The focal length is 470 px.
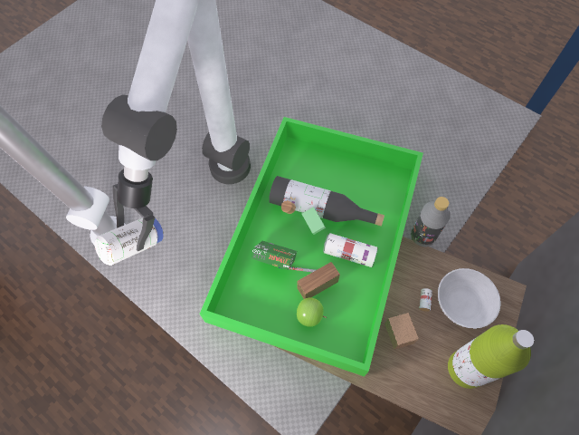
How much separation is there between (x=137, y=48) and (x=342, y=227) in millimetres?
934

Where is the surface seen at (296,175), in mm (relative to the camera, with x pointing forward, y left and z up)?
(1331, -19, 119)

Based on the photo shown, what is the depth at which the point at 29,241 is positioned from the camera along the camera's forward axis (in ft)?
7.005

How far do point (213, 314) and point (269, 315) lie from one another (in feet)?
0.476

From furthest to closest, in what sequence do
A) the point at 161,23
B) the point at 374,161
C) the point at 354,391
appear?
the point at 354,391 → the point at 374,161 → the point at 161,23

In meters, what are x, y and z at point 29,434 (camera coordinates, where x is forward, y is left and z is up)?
(1.771, 0.982, -0.818)

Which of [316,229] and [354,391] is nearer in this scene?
[316,229]

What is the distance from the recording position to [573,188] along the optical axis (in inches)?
87.41

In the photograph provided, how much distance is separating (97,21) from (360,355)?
1413mm

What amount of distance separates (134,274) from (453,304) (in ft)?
2.652

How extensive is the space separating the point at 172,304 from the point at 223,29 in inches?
38.11

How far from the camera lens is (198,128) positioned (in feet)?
4.652

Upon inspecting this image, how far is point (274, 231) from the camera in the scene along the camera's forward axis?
4.106 feet

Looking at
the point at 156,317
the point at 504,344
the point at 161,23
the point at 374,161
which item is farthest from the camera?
the point at 374,161

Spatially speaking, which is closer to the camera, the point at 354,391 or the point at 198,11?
the point at 198,11

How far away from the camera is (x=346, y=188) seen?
4.296 ft

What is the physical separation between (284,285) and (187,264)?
260 millimetres

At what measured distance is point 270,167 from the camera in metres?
1.291

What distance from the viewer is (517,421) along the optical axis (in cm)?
88.6

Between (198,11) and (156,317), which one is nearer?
(198,11)

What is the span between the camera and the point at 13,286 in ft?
6.686

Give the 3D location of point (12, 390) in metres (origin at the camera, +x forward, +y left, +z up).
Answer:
(1.844, 1.090, -0.678)

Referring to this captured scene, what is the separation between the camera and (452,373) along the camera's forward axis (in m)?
1.063
